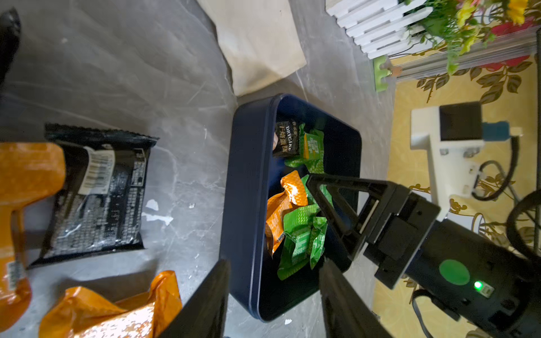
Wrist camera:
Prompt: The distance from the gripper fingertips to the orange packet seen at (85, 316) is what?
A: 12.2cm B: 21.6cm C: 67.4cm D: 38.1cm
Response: A

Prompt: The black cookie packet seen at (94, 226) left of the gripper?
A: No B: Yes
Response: B

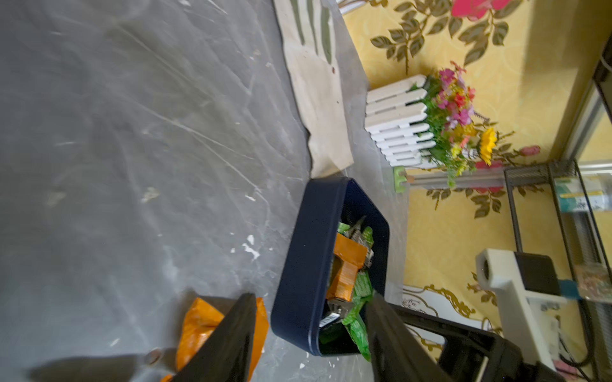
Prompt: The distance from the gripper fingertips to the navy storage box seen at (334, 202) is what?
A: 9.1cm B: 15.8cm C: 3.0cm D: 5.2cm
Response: B

